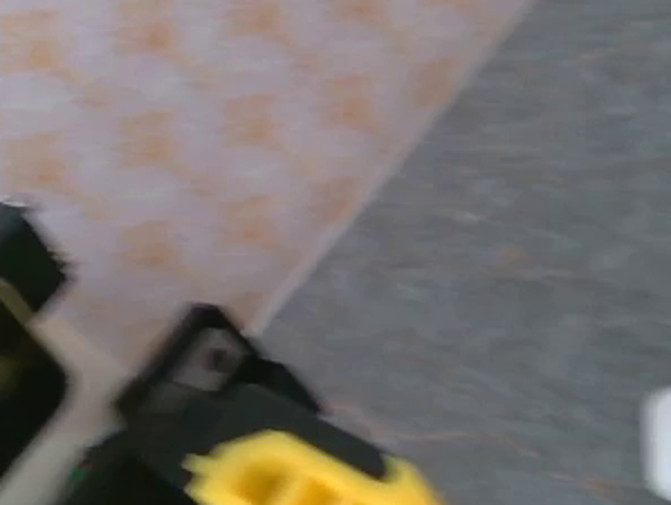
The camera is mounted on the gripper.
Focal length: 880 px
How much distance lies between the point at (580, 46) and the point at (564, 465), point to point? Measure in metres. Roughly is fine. As the crow flies, the point at (580, 46) to the point at (564, 465) is 0.34 metres.
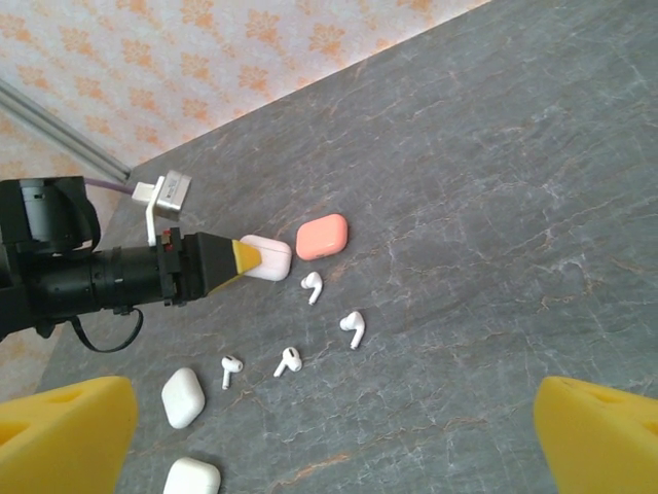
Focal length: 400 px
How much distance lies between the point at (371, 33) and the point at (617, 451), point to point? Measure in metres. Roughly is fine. As the crow flies, the point at (371, 33) to the point at (617, 451) is 0.61 metres.
